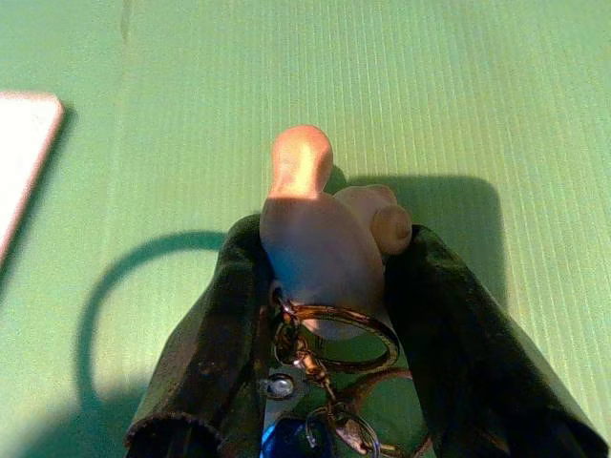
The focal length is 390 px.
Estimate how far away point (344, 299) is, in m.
0.09
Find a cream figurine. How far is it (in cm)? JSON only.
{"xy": [327, 243], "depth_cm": 8.3}
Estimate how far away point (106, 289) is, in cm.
10.9
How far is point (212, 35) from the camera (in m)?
0.13
